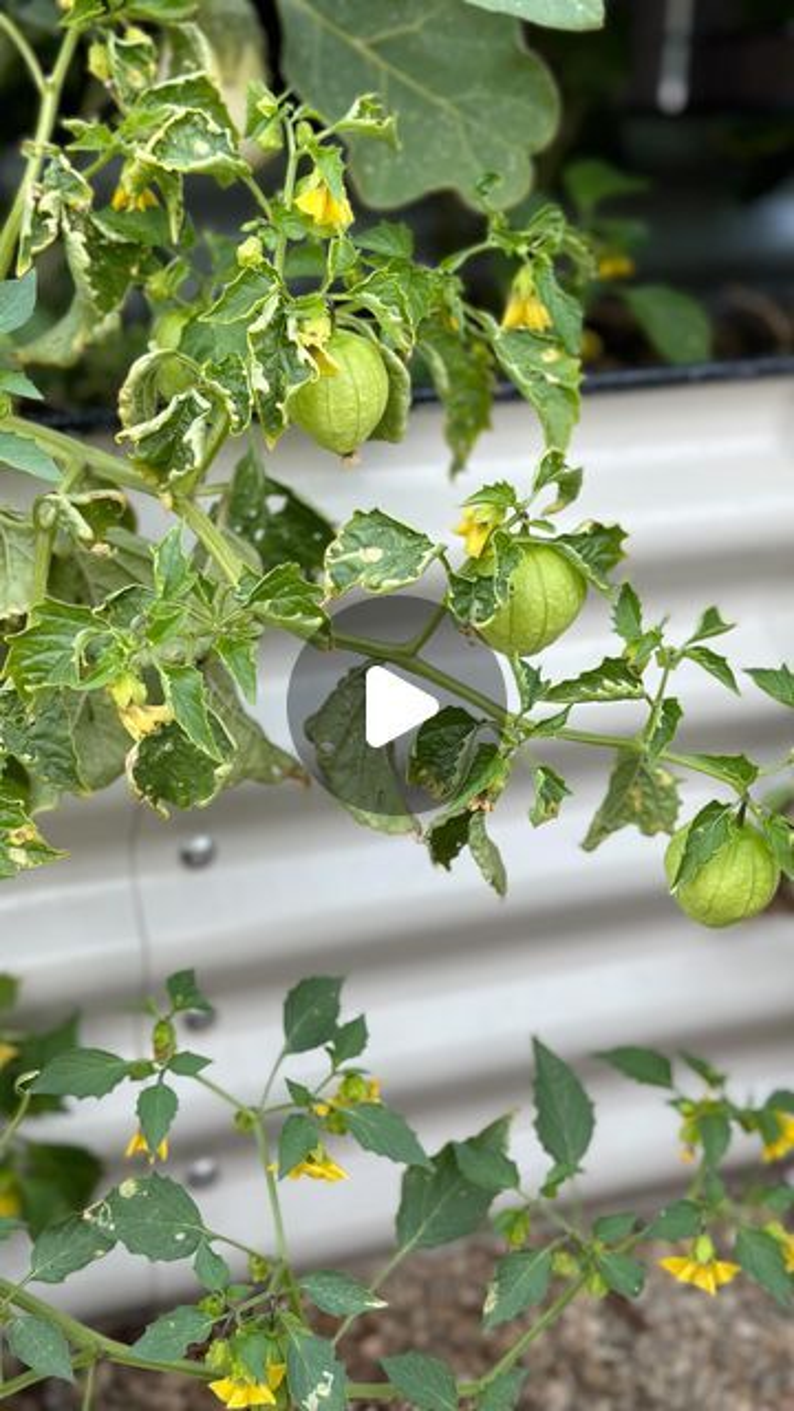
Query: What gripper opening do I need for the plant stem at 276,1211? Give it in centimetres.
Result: 0.3 centimetres.
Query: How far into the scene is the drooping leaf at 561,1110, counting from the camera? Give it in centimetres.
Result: 104.7 centimetres.
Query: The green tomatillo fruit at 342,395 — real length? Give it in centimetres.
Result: 3.8 centimetres.
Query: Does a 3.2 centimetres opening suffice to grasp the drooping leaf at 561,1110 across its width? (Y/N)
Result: Y.
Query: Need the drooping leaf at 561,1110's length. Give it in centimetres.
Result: 5.2 centimetres.
